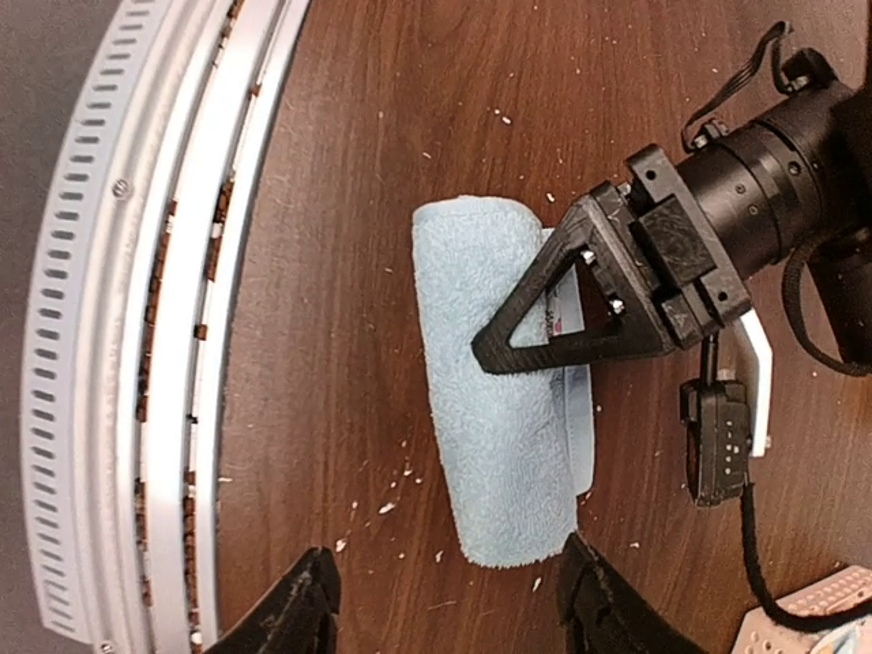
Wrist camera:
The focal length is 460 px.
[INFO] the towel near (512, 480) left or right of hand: right
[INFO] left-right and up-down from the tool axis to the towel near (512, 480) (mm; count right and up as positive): (27, -45)
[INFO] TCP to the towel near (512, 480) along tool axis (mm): 79
